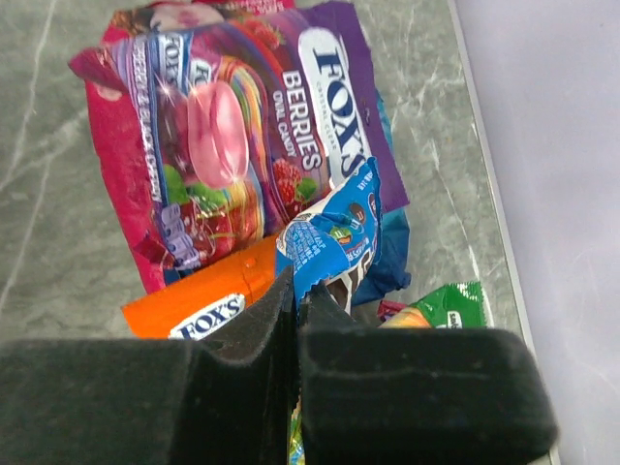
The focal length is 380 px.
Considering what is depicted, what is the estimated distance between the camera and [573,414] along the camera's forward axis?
38.2 cm

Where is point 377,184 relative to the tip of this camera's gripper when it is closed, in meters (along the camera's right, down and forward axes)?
(0.033, -0.039, 0.040)

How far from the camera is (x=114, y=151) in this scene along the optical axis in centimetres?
23.7

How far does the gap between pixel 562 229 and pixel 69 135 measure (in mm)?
434

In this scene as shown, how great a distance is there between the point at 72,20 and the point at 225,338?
1.042 feet

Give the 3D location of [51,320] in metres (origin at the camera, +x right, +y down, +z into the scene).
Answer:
(-0.174, 0.059, 0.246)

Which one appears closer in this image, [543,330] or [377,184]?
[377,184]

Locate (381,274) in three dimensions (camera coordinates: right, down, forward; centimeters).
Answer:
(4.9, 3.4, 29.0)

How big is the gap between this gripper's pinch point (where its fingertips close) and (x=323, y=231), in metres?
0.017

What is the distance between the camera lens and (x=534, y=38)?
1.234 feet

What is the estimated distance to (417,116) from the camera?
0.374 m

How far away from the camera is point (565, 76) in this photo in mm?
350

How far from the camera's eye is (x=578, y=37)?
33.7 cm

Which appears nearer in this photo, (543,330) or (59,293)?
(59,293)

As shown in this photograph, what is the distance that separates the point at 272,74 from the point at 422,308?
0.160 meters

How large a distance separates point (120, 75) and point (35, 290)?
6.62 inches

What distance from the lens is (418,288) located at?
340 millimetres

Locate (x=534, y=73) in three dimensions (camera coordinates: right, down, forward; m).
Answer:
(0.218, -0.158, 0.379)

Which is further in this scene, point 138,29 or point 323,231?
point 138,29

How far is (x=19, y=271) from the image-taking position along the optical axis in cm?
24.5

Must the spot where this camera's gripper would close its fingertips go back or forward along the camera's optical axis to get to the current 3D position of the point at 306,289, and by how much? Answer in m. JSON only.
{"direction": "back", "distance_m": 0.033}

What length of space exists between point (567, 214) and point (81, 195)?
1.371 ft

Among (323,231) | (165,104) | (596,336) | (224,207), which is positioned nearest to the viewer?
(323,231)

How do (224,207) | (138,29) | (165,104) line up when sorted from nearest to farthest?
(165,104) < (224,207) < (138,29)

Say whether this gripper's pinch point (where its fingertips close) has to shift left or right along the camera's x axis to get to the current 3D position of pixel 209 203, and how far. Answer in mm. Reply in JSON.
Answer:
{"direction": "left", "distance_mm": 51}

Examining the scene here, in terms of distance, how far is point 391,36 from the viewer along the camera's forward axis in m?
0.381
